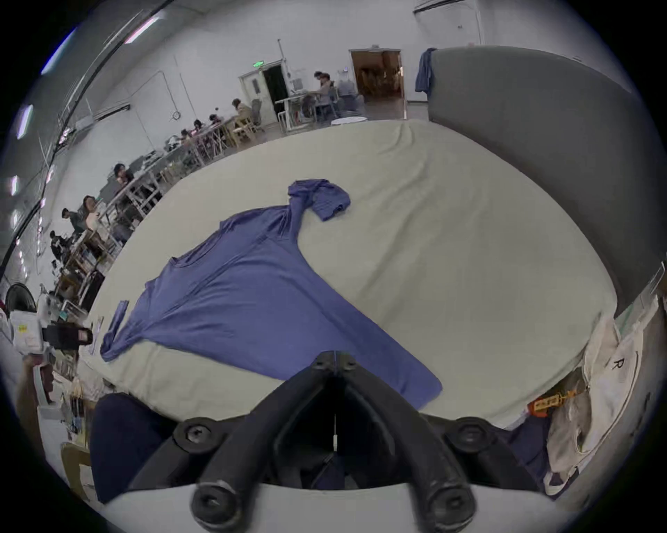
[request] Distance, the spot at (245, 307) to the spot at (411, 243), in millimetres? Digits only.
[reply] 313
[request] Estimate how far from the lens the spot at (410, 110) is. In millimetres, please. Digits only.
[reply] 4002
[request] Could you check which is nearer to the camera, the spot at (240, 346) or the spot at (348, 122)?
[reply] spot at (240, 346)
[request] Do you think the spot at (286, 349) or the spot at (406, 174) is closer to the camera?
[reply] spot at (286, 349)
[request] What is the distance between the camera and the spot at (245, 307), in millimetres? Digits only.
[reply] 312
